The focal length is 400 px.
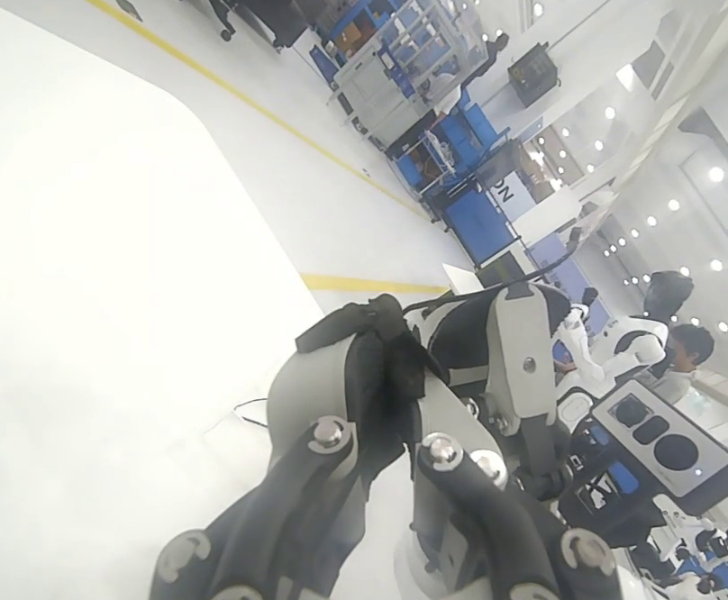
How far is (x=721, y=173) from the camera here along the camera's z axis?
4936 millimetres

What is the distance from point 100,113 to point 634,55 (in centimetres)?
649.4

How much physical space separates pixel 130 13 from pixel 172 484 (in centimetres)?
289.4

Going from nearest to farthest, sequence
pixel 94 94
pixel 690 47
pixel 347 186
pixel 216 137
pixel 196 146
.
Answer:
pixel 94 94
pixel 196 146
pixel 216 137
pixel 347 186
pixel 690 47

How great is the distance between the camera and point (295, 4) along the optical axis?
394.5 centimetres

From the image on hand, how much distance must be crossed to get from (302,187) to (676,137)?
18.068 ft

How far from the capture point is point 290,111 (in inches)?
145.90

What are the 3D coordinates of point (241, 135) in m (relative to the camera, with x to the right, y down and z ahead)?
(-0.720, -0.960, 2.637)

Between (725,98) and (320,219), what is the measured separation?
5.014 m

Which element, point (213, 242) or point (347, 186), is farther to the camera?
point (347, 186)

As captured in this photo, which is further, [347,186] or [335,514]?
[347,186]

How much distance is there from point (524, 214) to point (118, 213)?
6.439 m

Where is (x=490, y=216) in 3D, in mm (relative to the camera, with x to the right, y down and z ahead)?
(1907, -1183, 5990)

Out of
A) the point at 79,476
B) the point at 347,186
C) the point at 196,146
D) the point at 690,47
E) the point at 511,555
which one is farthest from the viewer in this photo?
the point at 690,47

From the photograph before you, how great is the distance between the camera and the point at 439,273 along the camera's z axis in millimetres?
4733

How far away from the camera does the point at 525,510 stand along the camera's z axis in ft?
0.235

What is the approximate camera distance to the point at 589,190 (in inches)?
249.59

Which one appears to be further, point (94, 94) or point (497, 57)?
point (497, 57)

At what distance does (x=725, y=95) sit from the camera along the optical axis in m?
4.529

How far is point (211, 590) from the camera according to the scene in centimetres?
6.0

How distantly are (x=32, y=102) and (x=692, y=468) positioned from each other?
1.840 ft

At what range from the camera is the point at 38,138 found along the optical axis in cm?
38.3

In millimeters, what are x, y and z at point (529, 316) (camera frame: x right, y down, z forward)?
(59, 7, 138)
